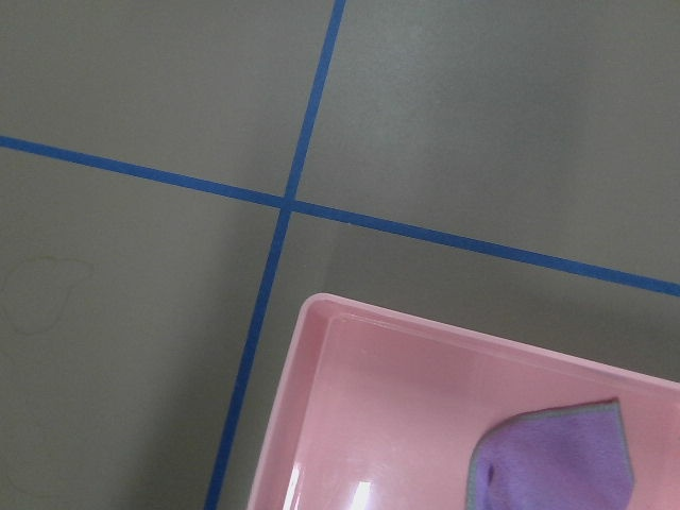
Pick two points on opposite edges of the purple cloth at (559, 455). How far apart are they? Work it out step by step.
Real span: about 11.8 cm
Edge pixels: (473, 455), (628, 455)
Span in pixels = 628 - 473 = 155 px
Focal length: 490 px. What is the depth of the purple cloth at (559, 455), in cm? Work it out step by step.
Depth = focal length * real span / span in pixels = 490 * 11.8 / 155 = 37.3 cm
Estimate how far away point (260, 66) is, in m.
0.444
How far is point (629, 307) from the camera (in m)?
0.394
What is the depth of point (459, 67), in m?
0.431
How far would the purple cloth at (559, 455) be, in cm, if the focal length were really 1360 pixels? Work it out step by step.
Depth = focal length * real span / span in pixels = 1360 * 11.8 / 155 = 103.5 cm
